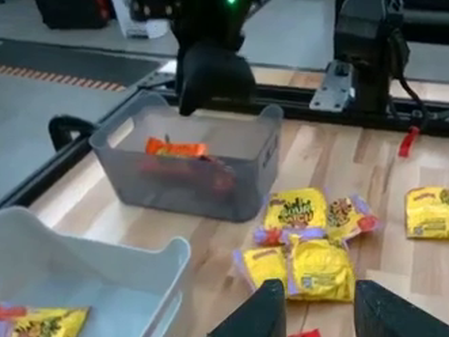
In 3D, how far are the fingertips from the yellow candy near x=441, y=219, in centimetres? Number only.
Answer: 39.5
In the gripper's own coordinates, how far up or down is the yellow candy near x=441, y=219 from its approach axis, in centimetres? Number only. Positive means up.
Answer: -10.3
